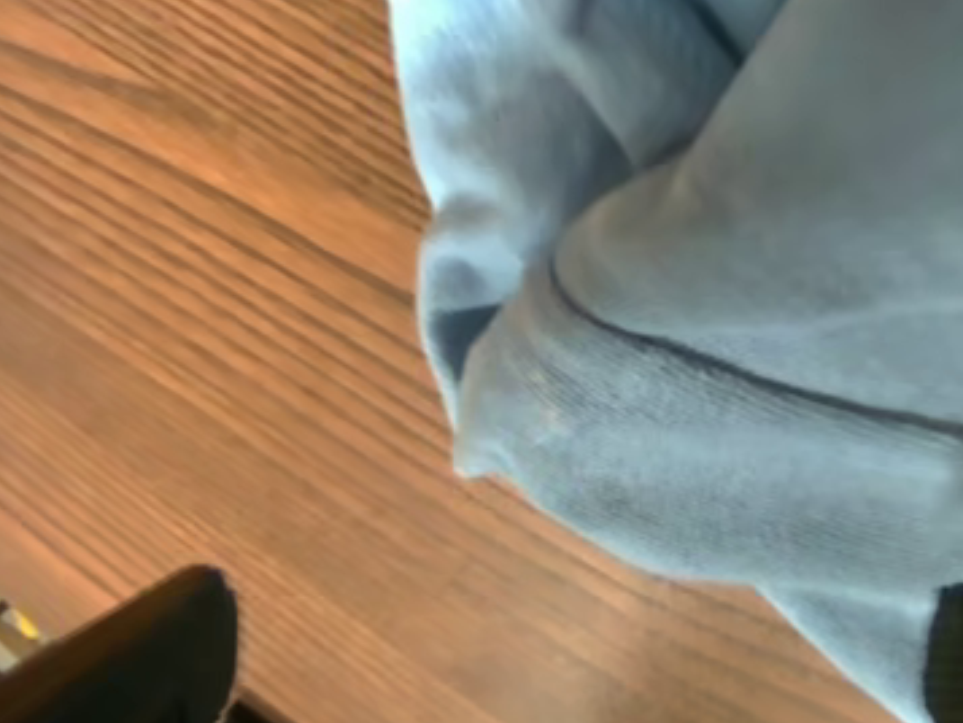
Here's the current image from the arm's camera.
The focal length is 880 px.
Q: How far must you still advance to be level with the grey-beige garment at <926, 114>? Report lengths in m. Digits only.
A: 0.035
Q: With respect to the gripper, is the grey-beige garment at <926, 114> located on the left or on the right?
A: right
Q: how far is the grey-beige garment at <926, 114> off the gripper line vertically in the hand cam
Report lengths in m. Digits only. Positive means up.
A: +0.047
